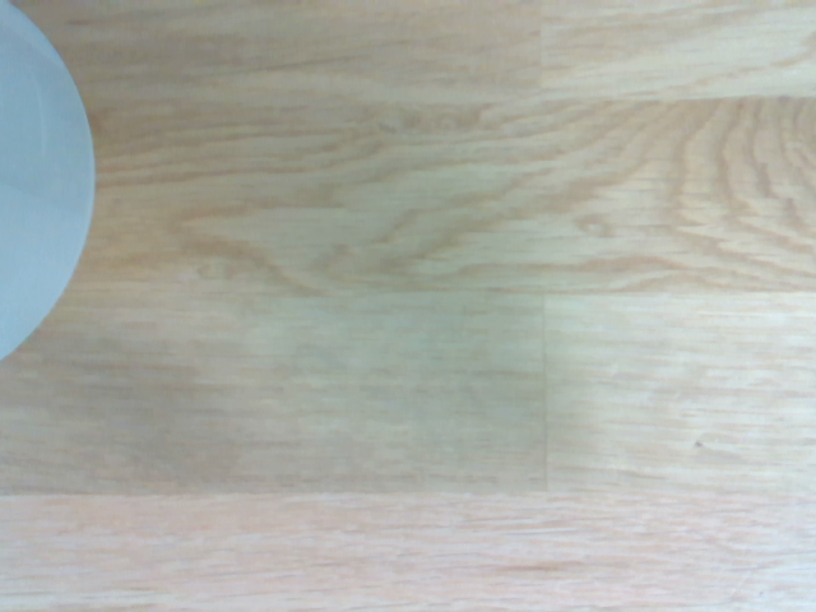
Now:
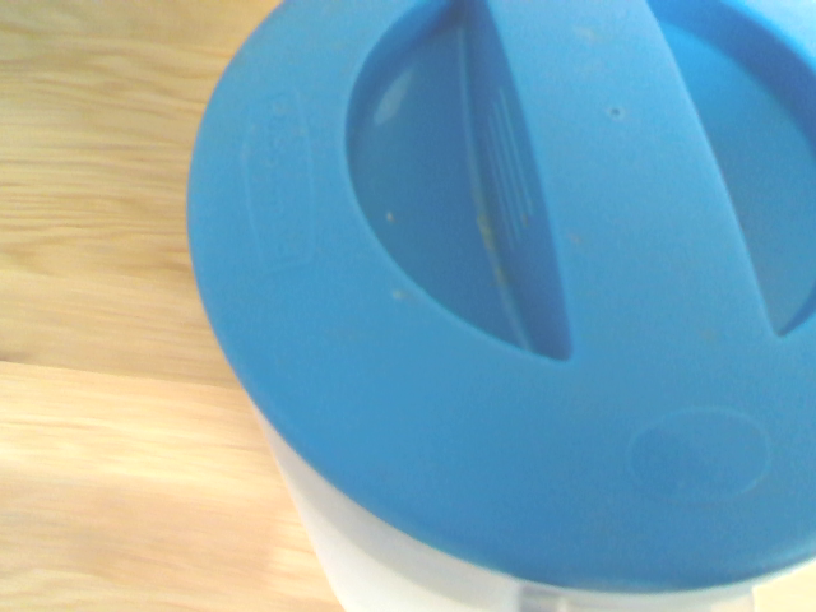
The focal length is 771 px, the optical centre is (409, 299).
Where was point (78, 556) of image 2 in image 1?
out of view
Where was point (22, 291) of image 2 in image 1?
out of view
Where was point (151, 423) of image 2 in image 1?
[243, 593]
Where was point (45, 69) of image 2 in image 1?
out of view
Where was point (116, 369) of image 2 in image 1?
[150, 482]
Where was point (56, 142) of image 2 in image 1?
out of view
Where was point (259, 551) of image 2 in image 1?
out of view
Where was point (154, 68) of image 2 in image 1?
out of view
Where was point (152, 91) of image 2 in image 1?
out of view
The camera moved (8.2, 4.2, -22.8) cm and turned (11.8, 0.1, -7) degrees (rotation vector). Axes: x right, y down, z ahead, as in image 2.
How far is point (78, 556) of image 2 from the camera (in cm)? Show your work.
Same point in image 1: out of view, so can't triangulate
Depth ≈ 38.8 cm
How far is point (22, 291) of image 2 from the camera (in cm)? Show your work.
Same point in image 1: out of view, so can't triangulate
Depth ≈ 42.2 cm
